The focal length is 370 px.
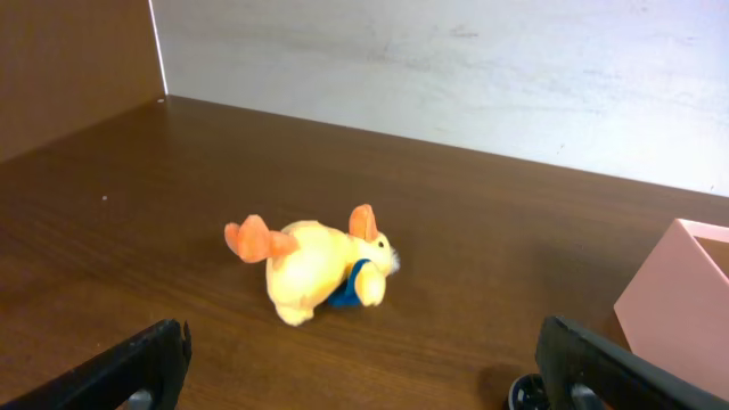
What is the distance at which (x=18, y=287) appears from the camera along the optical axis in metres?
0.300

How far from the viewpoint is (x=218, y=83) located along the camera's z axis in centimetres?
67.3

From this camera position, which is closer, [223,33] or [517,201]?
[517,201]

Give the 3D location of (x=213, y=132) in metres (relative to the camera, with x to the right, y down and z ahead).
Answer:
(-0.241, -0.116, 0.581)

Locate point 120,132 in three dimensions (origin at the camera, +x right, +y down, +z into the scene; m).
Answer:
(-0.376, -0.112, 0.558)

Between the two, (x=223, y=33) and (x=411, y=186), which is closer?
(x=411, y=186)

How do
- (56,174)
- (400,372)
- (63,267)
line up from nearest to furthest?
(400,372)
(63,267)
(56,174)

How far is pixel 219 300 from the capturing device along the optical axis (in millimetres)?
307

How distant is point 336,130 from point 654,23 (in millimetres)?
462

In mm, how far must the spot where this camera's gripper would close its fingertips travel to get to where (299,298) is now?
190

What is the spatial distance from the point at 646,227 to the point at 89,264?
614 mm

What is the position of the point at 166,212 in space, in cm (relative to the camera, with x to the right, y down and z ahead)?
(-21.8, 0.7, 40.1)

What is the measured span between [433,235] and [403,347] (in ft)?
0.505

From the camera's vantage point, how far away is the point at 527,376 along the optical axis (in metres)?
0.248

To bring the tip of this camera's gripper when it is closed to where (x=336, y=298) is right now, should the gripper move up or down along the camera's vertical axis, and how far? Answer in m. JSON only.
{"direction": "down", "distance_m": 0.043}

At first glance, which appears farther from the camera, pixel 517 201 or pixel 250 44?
pixel 250 44

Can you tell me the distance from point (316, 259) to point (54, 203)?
0.331 meters

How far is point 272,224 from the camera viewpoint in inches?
15.67

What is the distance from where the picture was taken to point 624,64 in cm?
50.0

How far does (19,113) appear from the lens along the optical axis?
0.484 metres

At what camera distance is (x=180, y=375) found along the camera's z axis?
0.092 meters

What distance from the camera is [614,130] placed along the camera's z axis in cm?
54.4

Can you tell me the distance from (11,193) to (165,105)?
304 mm

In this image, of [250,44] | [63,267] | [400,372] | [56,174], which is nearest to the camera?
[400,372]

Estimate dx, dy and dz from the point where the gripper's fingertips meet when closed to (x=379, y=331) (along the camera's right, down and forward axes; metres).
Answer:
(0.011, 0.067, 0.199)

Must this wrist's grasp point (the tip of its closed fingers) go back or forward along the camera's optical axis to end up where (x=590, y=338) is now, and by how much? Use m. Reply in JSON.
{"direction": "back", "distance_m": 0.018}

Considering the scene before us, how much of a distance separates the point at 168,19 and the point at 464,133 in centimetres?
55.1
